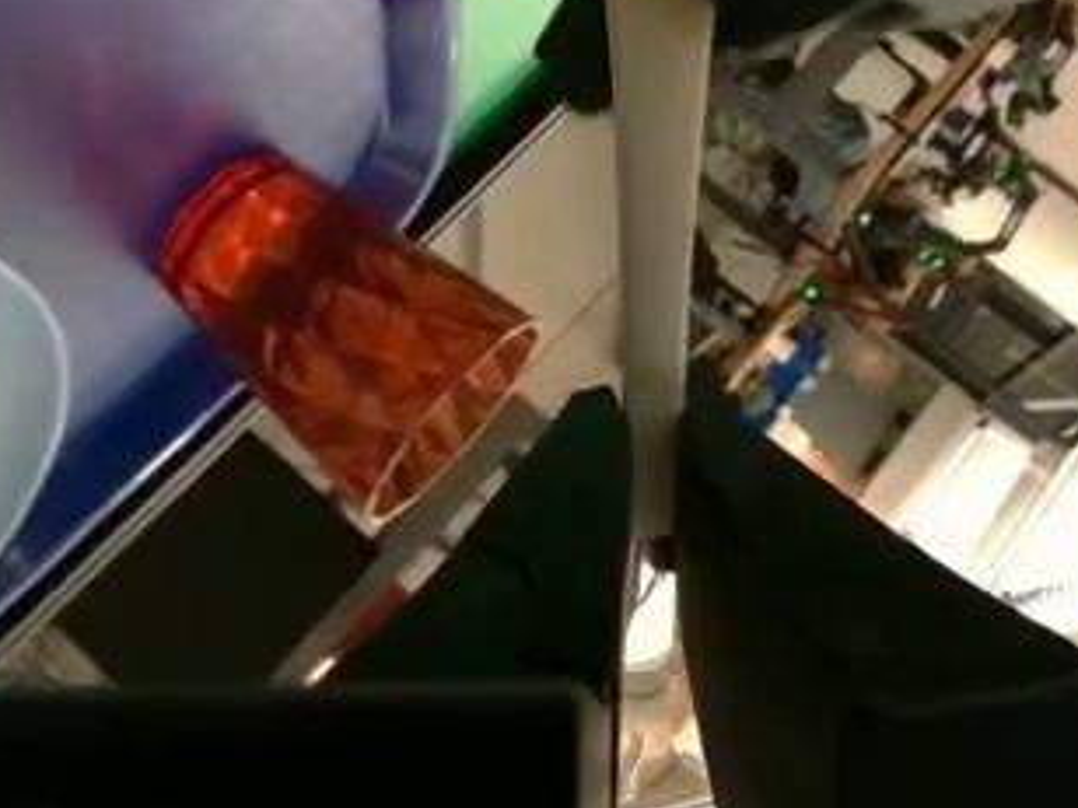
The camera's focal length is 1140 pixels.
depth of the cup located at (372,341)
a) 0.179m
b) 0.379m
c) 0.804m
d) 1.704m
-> b
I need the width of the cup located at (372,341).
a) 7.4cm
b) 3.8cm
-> a
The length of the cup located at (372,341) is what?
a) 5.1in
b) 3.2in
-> a
